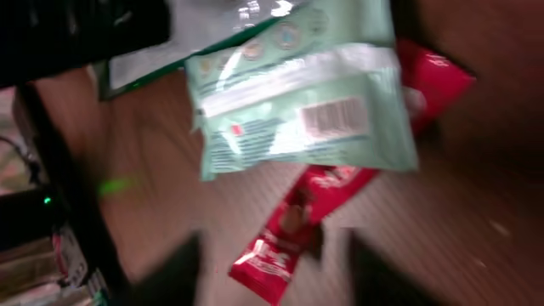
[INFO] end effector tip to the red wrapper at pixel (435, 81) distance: 98 millimeters.
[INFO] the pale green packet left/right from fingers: 13 millimeters right.
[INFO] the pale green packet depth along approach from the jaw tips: 53 millimeters.
